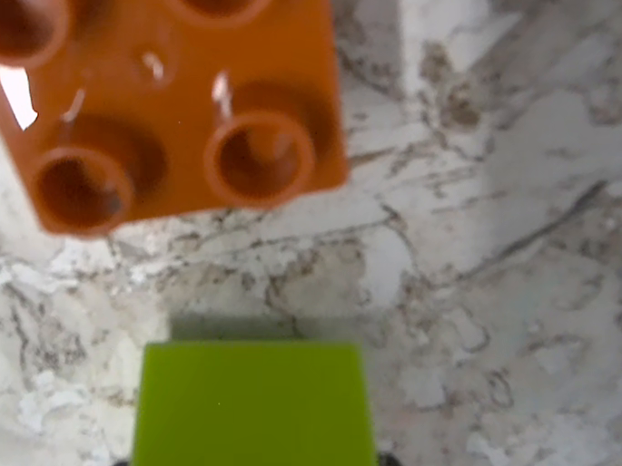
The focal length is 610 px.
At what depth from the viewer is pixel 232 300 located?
0.095m

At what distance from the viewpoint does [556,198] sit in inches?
3.50

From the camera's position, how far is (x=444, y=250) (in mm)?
93

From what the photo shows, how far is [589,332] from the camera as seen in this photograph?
0.106m

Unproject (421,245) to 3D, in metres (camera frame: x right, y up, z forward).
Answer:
(0.015, -0.001, 0.092)

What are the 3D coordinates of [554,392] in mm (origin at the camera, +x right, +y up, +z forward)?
(40, -24, 114)

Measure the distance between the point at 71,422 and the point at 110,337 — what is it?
0.87 inches

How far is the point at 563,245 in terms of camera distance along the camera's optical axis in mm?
94

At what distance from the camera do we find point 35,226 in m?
0.083

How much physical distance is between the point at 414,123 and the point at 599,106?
23 mm

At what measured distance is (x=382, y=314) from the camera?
0.099 metres

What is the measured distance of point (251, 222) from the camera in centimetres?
8.6

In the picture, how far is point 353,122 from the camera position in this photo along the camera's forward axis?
0.258 feet

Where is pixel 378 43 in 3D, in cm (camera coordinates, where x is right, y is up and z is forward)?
(0.8, 2.1, 7.2)
